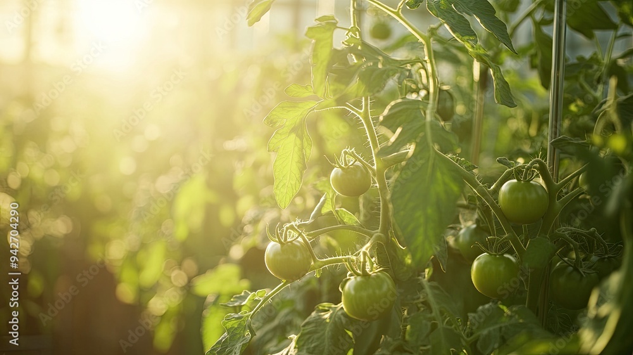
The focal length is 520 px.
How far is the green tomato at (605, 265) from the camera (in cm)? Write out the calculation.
Opposite edges: (592, 266), (620, 266)
True size ≈ 3.1 cm
Size in pixels = 620 - 592 = 28 px
Distance = focal length * true size / size in pixels = 520 * 3.1 / 28 = 57.6 cm
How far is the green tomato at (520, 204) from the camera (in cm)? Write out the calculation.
Opposite edges: (498, 201), (549, 201)
True size ≈ 5.3 cm
Size in pixels = 549 - 498 = 51 px
Distance = focal length * true size / size in pixels = 520 * 5.3 / 51 = 54.0 cm
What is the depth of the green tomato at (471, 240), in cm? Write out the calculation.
Opposite edges: (461, 254), (486, 232)
True size ≈ 4.3 cm
Size in pixels = sqrt((486 - 461)^2 + (254 - 232)^2) = 33 px
Distance = focal length * true size / size in pixels = 520 * 4.3 / 33 = 67.8 cm
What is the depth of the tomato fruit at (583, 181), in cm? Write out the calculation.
Opposite edges: (584, 171), (586, 189)
True size ≈ 1.9 cm
Size in pixels = sqrt((586 - 584)^2 + (189 - 171)^2) = 18 px
Distance = focal length * true size / size in pixels = 520 * 1.9 / 18 = 54.9 cm
